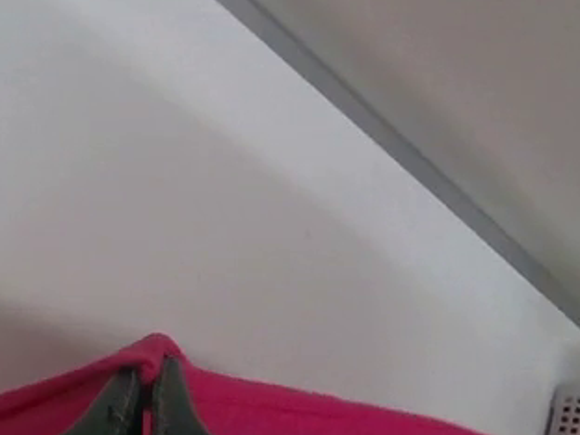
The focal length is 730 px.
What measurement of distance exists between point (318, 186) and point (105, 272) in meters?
0.198

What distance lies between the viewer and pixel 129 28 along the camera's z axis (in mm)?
477

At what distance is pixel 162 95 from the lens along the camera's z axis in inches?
19.36

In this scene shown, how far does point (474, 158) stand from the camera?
25.42 inches

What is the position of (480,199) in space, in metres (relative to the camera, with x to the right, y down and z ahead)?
(0.171, -0.014, 0.705)

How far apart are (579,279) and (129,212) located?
1.688ft

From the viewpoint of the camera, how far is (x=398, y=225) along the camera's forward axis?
643 millimetres

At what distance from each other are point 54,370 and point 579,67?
0.379 m

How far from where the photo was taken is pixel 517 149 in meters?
0.612

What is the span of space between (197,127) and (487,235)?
34.0 cm

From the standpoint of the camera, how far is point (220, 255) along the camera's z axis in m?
0.516

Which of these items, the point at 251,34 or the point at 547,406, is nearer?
the point at 251,34

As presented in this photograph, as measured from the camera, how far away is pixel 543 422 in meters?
0.782

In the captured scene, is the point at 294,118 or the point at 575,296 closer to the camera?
the point at 294,118

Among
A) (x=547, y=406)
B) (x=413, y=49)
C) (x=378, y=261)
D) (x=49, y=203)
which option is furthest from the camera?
(x=547, y=406)

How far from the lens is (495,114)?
0.578 meters

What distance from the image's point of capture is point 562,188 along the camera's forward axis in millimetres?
640

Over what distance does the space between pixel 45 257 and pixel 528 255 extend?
0.515 metres

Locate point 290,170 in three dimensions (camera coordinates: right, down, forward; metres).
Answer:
(-0.001, -0.035, 0.565)

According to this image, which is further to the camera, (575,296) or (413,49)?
(575,296)

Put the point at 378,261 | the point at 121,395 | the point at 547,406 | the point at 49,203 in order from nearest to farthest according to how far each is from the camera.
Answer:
the point at 121,395 → the point at 49,203 → the point at 378,261 → the point at 547,406

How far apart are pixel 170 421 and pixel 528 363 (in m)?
0.722

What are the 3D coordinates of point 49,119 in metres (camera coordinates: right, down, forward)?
(-0.146, -0.060, 0.436)
